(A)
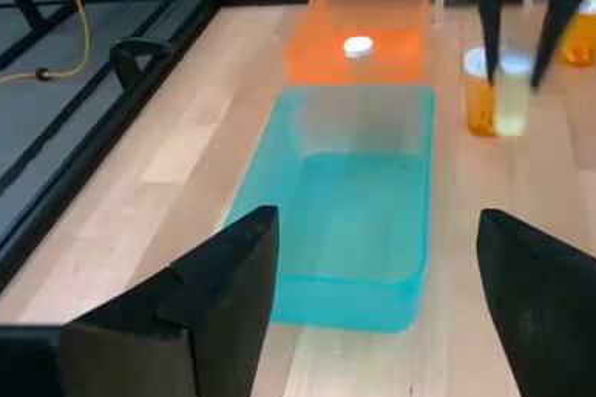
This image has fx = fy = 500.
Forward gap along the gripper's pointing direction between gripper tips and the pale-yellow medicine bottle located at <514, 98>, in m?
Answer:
About 0.248 m.
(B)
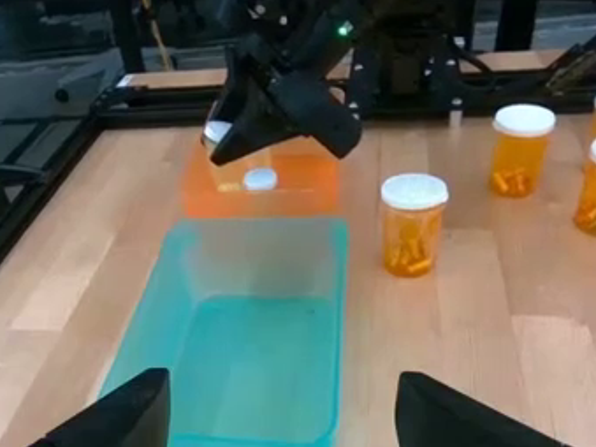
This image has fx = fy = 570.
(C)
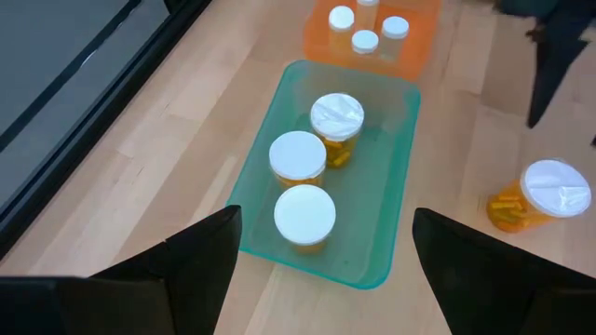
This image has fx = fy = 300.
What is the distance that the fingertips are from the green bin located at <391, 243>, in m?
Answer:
About 0.189 m.
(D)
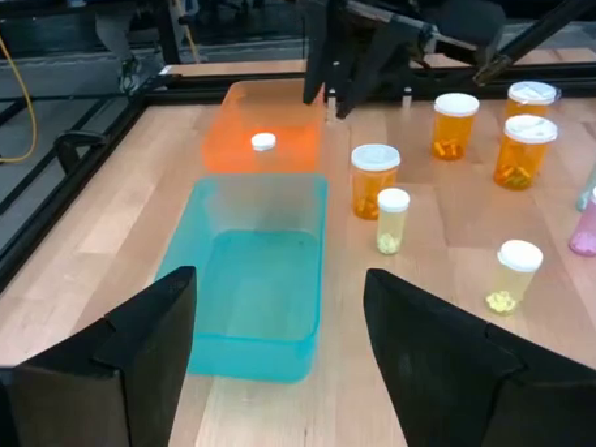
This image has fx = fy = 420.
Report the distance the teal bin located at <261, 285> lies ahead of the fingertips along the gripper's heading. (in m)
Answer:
About 0.251 m.
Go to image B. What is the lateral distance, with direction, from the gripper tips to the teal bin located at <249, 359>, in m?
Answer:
0.002 m left.
